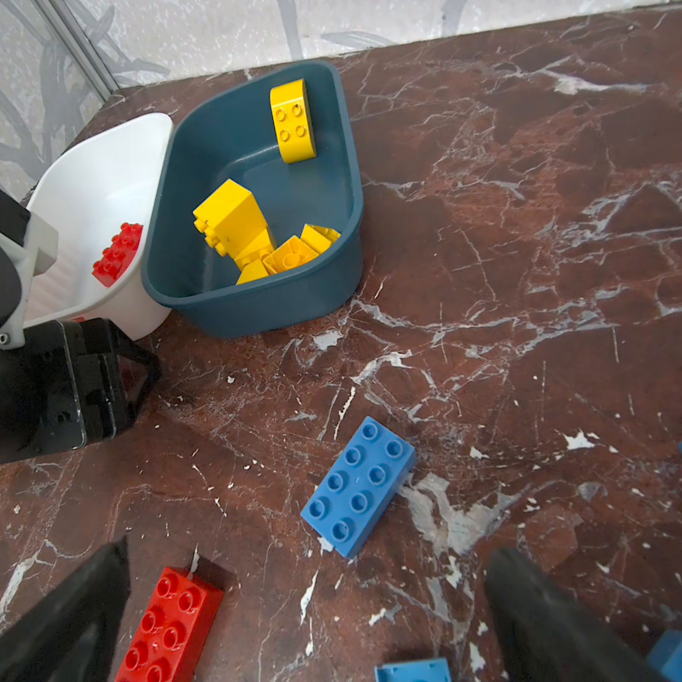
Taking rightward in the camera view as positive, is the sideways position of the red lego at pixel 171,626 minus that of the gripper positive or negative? Negative.
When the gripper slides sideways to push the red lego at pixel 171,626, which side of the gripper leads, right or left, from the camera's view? Left.
